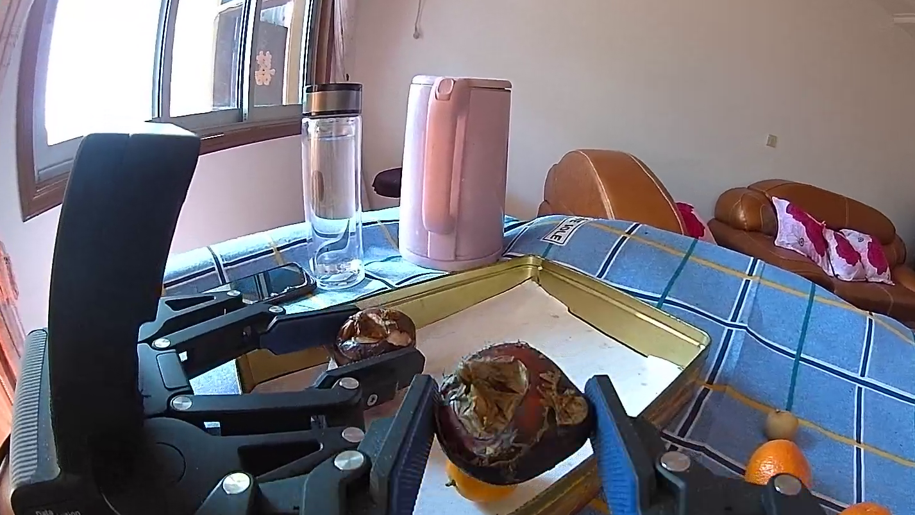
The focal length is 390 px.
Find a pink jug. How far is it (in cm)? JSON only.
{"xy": [456, 135], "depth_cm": 36.1}
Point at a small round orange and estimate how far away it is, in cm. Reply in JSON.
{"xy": [776, 456], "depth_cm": 17.0}
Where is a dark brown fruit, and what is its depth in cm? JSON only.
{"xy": [512, 416], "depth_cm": 9.8}
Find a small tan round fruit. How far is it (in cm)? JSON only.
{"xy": [780, 424], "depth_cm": 22.1}
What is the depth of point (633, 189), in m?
1.30
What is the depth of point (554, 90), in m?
2.25
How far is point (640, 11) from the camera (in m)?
1.99
